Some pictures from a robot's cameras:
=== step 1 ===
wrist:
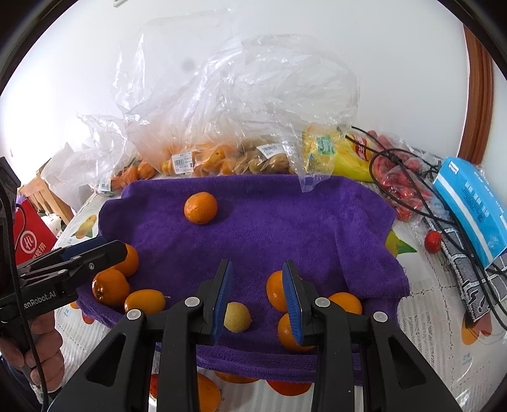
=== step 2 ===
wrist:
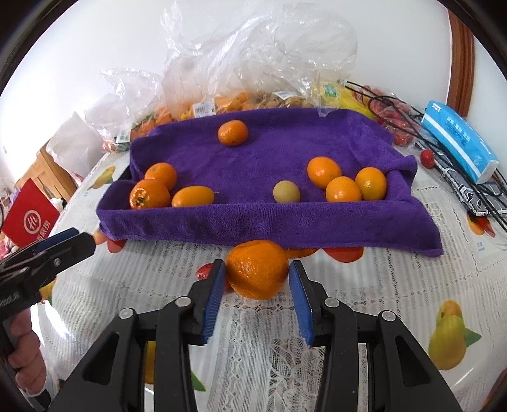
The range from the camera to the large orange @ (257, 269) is 11.1 cm.
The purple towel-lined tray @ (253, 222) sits 14.6 cm from the camera.
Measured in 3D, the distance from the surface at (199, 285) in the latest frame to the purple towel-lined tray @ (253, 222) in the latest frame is 6.9 cm.
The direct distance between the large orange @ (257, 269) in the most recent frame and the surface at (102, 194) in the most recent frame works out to 31.7 cm.
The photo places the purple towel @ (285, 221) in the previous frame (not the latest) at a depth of 22.6 cm.
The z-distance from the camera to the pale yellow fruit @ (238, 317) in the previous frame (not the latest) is 13.3 cm.
